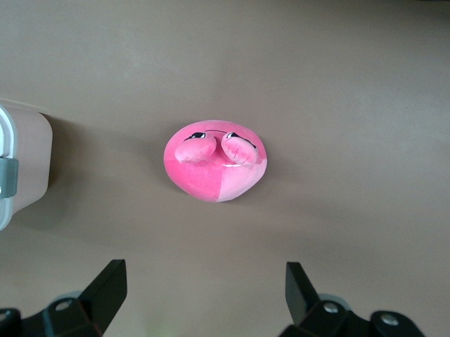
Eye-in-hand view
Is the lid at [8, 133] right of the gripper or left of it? Left for the lid at [8, 133].
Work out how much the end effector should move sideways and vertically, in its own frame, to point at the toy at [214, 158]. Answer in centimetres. It's 0.5 centimetres left and 4.8 centimetres up in the gripper's frame.
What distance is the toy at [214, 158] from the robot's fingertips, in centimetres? I estimate 25.3 centimetres.
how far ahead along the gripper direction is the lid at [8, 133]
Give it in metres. 0.274 metres ahead.
